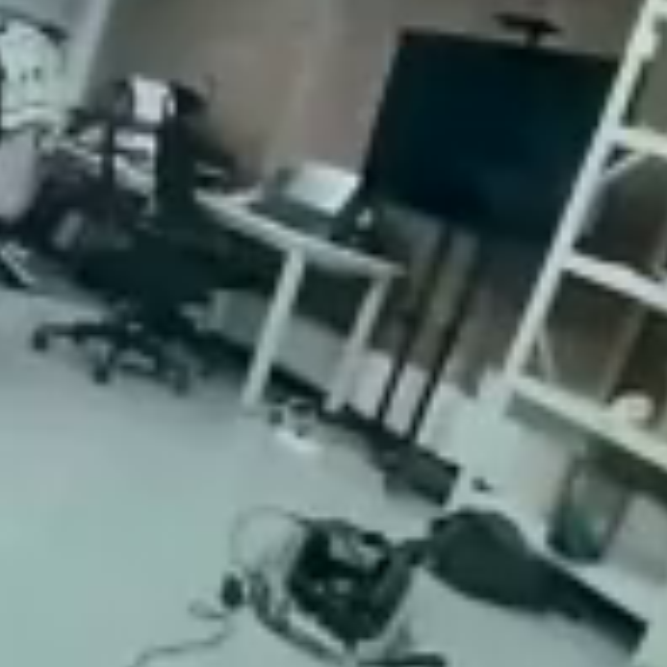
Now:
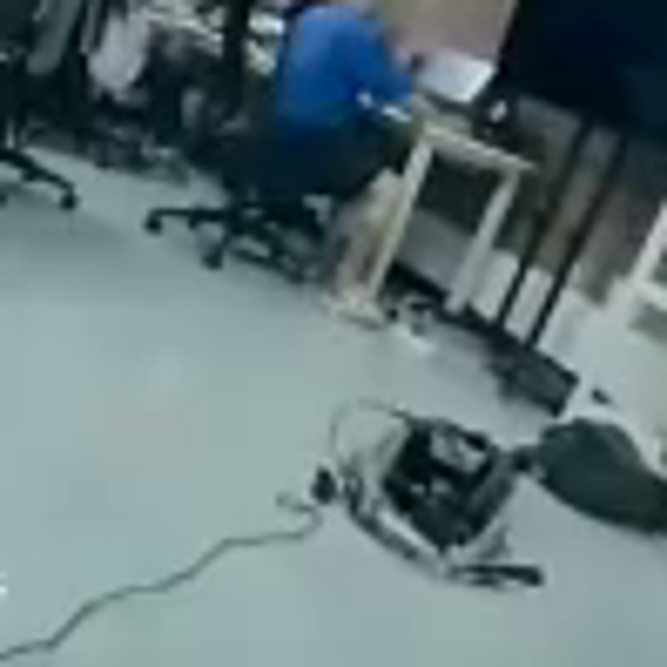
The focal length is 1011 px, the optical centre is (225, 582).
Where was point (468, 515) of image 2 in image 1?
[371, 610]
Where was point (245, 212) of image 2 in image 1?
[128, 326]
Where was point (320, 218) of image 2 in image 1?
[198, 329]
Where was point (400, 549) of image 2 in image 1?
[310, 647]
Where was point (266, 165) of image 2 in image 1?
[144, 279]
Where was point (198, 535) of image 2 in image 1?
[120, 648]
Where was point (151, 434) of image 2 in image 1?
[62, 553]
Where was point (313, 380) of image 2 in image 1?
[209, 489]
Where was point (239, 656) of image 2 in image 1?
out of view
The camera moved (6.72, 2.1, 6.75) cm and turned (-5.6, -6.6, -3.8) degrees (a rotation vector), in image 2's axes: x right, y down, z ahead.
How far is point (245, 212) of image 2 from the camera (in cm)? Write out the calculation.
In image 1: (128, 326)
Lens distortion: too large to triangulate
Estimated depth ~ 394.7 cm
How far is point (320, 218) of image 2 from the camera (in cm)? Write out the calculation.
In image 1: (198, 329)
Lens distortion: too large to triangulate
Estimated depth ~ 420.2 cm
